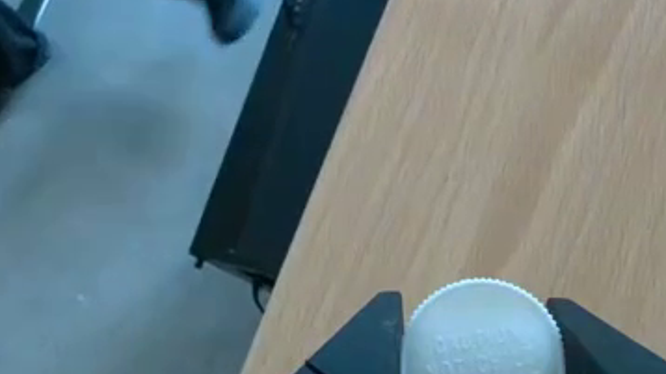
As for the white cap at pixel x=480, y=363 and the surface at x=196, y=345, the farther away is the surface at x=196, y=345.
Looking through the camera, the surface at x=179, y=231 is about 1.242 meters away.
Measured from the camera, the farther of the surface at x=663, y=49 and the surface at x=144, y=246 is the surface at x=144, y=246.
